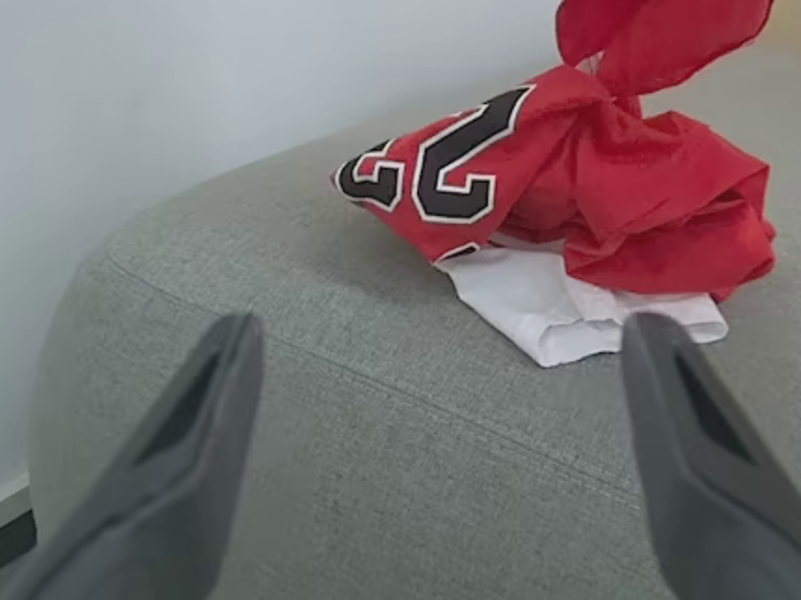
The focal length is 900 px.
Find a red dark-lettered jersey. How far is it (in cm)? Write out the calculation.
Pixel: (552, 166)
Edges: (383, 143), (761, 206)
Apparent size = √((761 − 383)² + (206 − 143)²) = 383 px
Actual size ≈ 18.9 cm
Distance from the camera = focal length × actual size ÷ apparent size = 900 × 18.9 ÷ 383 = 44.4 cm
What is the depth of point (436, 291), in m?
0.447
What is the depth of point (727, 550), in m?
0.085
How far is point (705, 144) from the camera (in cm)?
43.5
